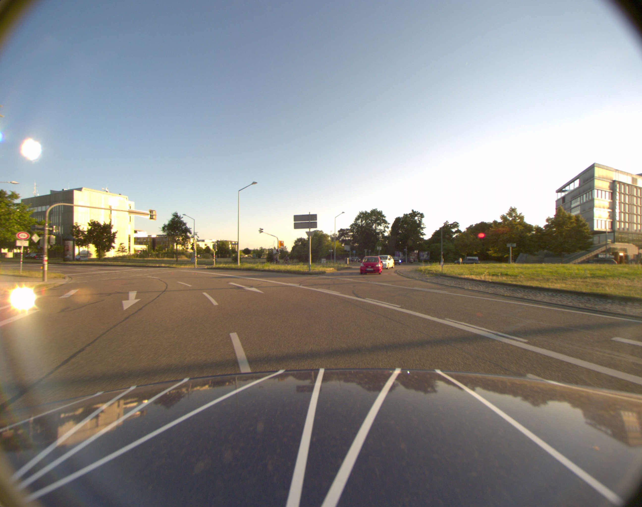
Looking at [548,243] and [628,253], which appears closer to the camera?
[548,243]

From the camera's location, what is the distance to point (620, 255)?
227 feet

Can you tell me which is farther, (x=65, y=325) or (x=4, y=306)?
(x=4, y=306)

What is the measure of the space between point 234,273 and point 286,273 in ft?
16.0

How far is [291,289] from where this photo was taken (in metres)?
11.0

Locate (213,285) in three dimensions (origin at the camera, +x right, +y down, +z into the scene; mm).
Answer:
(-6426, 1706, 13279)

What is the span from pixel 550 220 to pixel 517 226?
7.38m

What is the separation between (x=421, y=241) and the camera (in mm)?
69537

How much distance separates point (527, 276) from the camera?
1264 centimetres

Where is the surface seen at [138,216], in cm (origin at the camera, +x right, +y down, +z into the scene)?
(-1638, -349, 2005)

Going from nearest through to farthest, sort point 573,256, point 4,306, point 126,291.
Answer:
point 4,306, point 126,291, point 573,256

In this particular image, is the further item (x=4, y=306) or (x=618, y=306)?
(x=4, y=306)

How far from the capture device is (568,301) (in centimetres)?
700

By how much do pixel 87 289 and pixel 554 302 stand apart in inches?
808

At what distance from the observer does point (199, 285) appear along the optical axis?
13279mm

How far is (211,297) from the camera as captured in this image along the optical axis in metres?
9.03

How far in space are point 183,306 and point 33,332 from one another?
3.10 m

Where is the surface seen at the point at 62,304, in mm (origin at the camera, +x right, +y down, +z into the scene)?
(-9478, 1780, 8232)

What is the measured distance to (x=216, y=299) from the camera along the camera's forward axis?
880 cm

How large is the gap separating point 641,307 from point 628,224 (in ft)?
366

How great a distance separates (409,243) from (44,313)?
219 ft

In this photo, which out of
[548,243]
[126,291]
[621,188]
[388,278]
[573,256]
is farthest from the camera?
[621,188]

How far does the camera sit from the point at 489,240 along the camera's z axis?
175 feet
